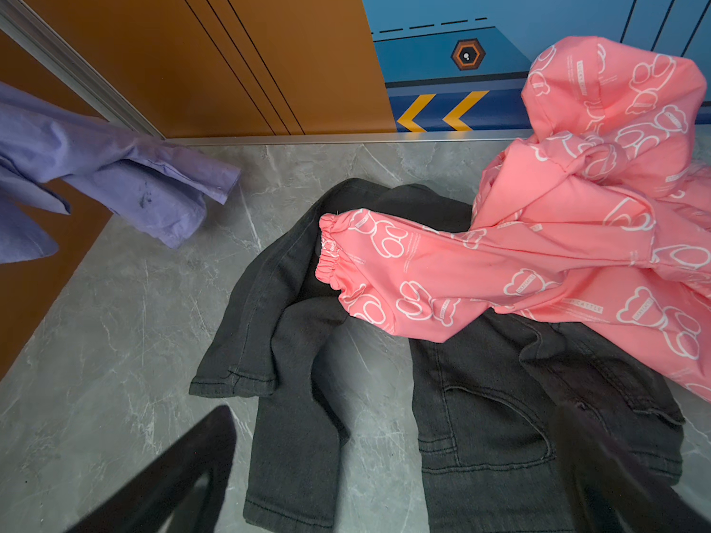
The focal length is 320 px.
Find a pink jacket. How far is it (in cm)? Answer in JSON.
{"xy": [621, 238], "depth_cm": 23.9}
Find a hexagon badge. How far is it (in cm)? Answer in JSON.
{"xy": [468, 53], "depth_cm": 45.5}
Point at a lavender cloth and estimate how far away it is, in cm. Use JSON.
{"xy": [17, 142], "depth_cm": 33.2}
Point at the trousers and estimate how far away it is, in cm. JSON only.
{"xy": [491, 381], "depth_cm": 32.5}
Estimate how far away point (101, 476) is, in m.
0.409
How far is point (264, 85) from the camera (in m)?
0.583
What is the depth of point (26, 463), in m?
0.443
